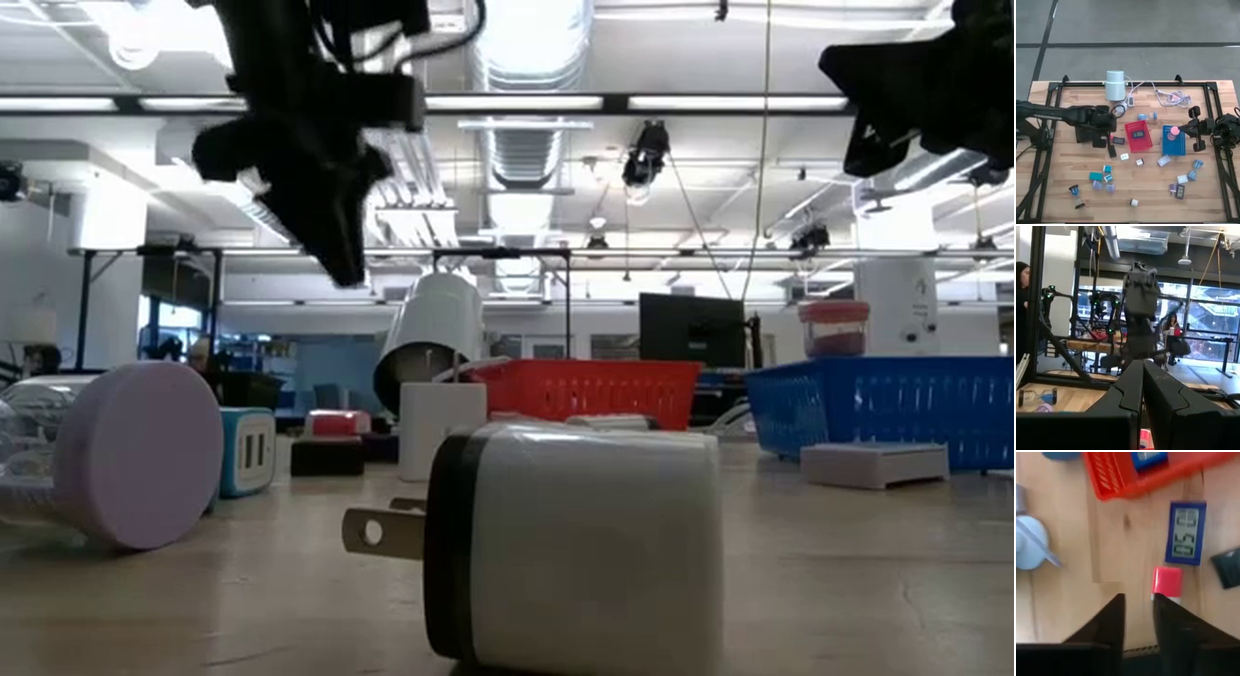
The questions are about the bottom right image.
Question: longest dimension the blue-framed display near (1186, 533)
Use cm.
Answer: Roughly 6.1 cm.

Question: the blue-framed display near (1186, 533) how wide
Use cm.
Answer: Roughly 3.4 cm.

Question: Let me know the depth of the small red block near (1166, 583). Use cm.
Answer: Roughly 19.3 cm.

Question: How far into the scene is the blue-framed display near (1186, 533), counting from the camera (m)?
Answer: Roughly 0.200 m.

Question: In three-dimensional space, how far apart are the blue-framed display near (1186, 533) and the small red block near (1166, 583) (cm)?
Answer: Roughly 5.4 cm.

